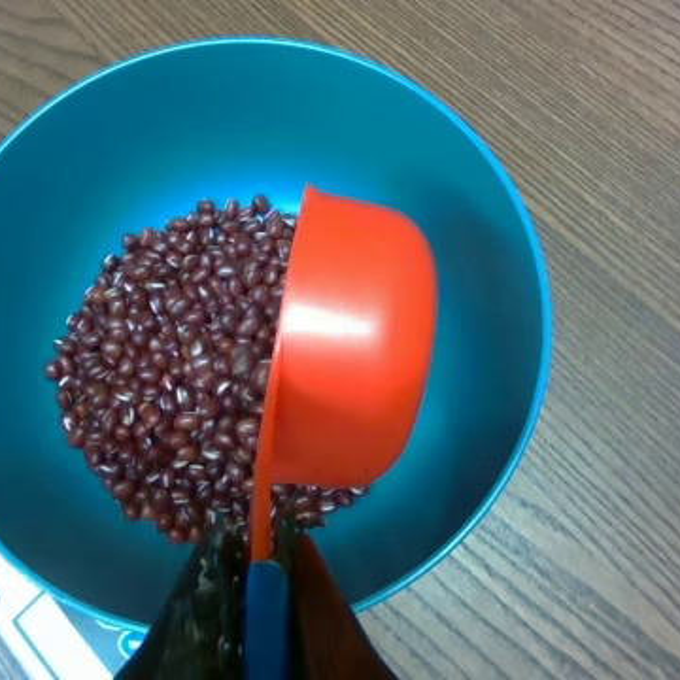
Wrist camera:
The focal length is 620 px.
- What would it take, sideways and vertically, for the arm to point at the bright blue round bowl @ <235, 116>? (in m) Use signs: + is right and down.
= -0.014, -0.053
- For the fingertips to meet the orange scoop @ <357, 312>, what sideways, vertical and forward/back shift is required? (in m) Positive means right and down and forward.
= 0.016, -0.028, 0.035
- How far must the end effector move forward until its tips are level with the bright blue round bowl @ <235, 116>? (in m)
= 0.147
